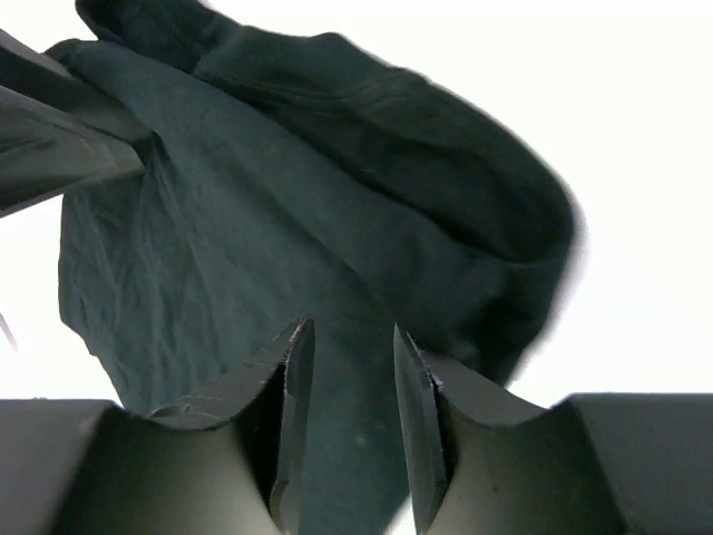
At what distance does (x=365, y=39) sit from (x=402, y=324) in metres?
0.098

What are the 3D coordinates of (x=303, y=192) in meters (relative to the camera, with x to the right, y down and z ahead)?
(-0.018, -0.027, 0.160)

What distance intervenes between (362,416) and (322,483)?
0.139 ft

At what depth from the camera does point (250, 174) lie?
0.176m

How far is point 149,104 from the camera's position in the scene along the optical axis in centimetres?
20.3

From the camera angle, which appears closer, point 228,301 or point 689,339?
point 689,339

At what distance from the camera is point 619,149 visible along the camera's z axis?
0.110 meters

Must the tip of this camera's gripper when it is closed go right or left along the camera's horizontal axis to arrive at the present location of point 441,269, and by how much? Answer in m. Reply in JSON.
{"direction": "right", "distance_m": 0.028}

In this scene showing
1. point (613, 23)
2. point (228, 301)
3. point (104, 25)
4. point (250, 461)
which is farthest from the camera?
point (104, 25)

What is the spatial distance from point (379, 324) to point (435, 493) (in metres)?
0.072

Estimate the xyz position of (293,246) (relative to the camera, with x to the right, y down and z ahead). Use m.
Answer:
(-0.023, -0.007, 0.170)

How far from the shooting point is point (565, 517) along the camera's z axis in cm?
4.0

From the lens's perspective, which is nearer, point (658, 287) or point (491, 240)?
point (658, 287)

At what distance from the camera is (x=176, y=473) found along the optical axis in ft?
0.168

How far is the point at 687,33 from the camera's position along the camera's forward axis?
98 millimetres

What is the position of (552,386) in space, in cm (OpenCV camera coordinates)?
(6.1, 3.7, 13.4)

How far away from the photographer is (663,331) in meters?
0.112

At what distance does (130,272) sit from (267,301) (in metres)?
0.118

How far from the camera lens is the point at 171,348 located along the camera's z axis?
0.245m

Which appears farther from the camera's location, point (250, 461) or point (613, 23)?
point (613, 23)

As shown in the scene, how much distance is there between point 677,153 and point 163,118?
7.63 inches

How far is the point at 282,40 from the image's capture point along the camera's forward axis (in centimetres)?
16.9

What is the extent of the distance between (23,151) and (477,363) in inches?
8.00

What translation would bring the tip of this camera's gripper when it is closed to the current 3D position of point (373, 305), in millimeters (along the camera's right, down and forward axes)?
(7, -7, 5)

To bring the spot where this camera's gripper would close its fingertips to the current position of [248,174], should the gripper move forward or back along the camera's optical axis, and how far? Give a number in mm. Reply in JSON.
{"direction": "forward", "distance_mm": 28}

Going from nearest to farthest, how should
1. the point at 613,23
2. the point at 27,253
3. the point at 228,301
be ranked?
the point at 613,23, the point at 228,301, the point at 27,253

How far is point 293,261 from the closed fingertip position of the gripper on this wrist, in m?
0.038
